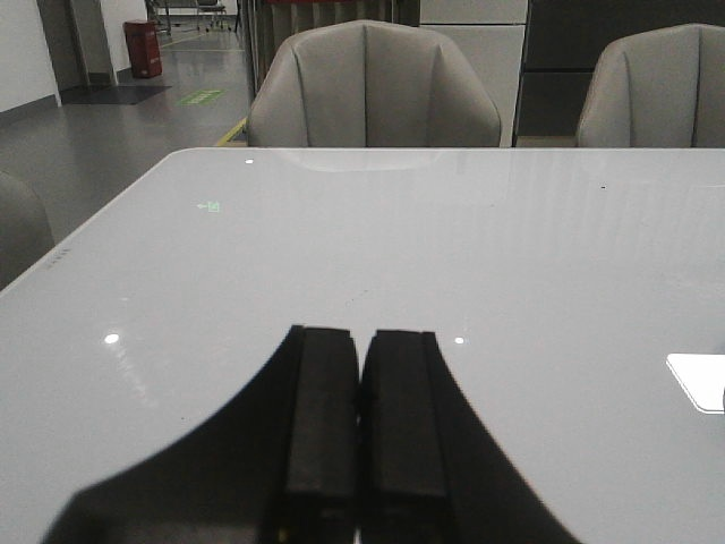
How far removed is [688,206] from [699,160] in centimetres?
20.9

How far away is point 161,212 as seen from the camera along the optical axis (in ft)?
2.15

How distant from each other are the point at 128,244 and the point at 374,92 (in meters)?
0.69

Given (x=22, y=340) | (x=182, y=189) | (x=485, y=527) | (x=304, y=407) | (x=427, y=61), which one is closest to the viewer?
(x=485, y=527)

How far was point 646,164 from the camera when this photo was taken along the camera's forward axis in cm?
79.9

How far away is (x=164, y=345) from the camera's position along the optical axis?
0.42 meters

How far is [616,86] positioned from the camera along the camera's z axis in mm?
987

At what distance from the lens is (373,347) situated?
108mm

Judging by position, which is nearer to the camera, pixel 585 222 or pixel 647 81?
pixel 585 222

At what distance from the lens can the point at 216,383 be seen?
0.38 meters

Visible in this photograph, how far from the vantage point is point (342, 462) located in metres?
0.08

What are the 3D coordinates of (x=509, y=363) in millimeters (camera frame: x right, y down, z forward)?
(103, 82, 394)

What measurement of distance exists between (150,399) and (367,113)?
2.882ft

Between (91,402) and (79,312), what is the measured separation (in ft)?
0.41

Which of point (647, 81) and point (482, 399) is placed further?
point (647, 81)

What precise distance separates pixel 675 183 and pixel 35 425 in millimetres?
745

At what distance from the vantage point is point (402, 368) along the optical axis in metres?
0.10

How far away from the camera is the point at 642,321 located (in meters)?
0.44

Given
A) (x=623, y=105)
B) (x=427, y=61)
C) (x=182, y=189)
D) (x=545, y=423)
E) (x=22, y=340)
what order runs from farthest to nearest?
(x=427, y=61), (x=623, y=105), (x=182, y=189), (x=22, y=340), (x=545, y=423)

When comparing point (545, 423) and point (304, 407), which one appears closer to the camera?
point (304, 407)

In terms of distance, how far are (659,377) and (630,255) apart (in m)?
0.19

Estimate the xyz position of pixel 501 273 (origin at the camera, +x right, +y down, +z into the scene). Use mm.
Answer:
(127, 25, 514)

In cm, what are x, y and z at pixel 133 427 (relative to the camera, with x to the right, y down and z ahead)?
(-14.1, 11.0, 34.2)
